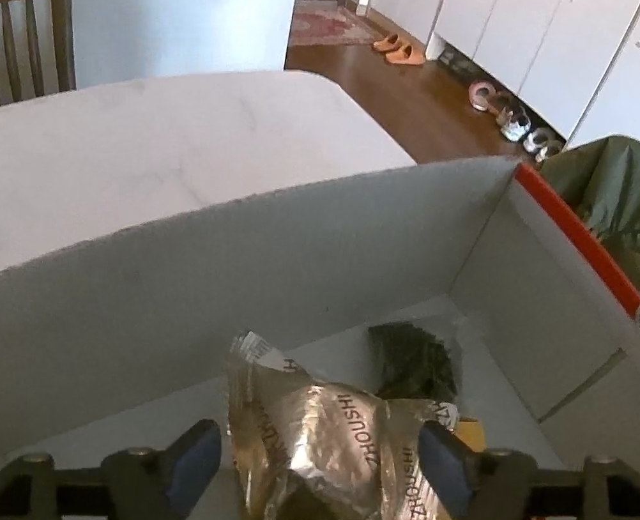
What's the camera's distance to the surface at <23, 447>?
7.2 inches
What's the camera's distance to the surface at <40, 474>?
3.1 inches
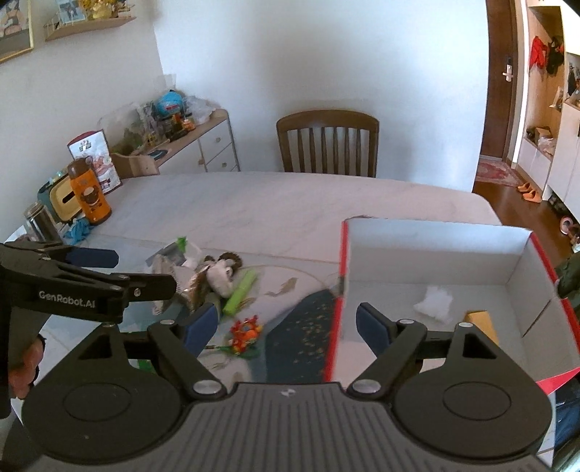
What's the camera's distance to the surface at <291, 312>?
14.4 inches
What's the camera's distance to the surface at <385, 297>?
14.0 inches
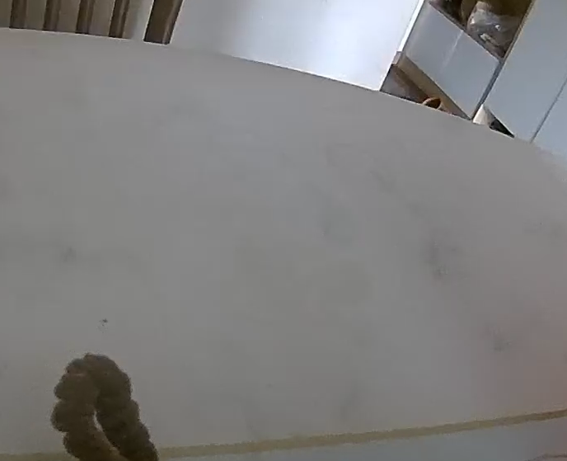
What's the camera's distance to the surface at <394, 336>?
10.6 inches
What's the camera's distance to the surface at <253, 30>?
46.5 inches
